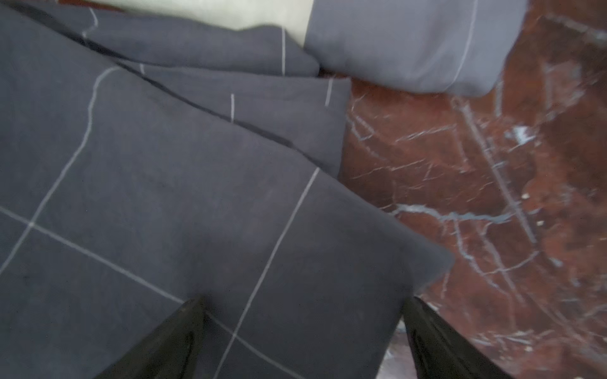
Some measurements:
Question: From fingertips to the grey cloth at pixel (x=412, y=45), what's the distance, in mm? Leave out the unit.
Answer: 125

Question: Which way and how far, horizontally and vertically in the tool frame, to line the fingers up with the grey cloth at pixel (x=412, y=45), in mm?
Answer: 52 right, 99 up

